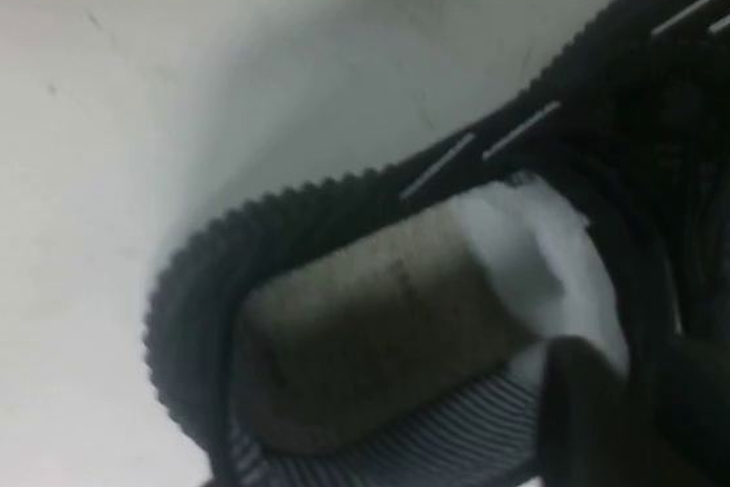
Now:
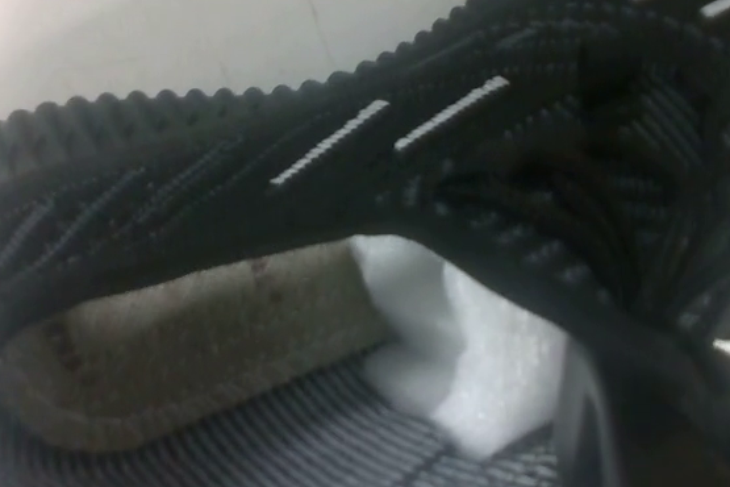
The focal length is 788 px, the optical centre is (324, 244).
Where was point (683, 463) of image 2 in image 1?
on the gripper
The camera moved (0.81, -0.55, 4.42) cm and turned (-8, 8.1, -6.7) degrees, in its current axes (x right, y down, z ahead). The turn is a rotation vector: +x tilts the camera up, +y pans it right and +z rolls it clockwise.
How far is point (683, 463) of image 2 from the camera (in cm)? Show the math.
In image 1: it moves with the camera, so can't triangulate
Estimated depth ≈ 8.7 cm
